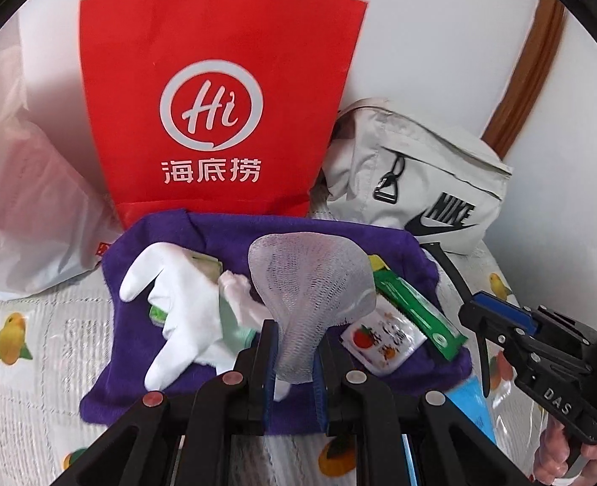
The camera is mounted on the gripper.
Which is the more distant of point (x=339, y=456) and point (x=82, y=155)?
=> point (x=82, y=155)
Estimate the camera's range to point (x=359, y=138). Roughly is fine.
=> 11 inches
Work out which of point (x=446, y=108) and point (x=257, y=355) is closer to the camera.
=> point (x=257, y=355)
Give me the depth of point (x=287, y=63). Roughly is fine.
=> 7 inches
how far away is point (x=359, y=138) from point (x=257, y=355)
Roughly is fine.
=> 11 inches
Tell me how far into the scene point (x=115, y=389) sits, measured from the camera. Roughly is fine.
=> 5 inches
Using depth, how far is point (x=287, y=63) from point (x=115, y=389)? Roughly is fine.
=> 11 inches
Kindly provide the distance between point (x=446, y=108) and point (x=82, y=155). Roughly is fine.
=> 23 inches
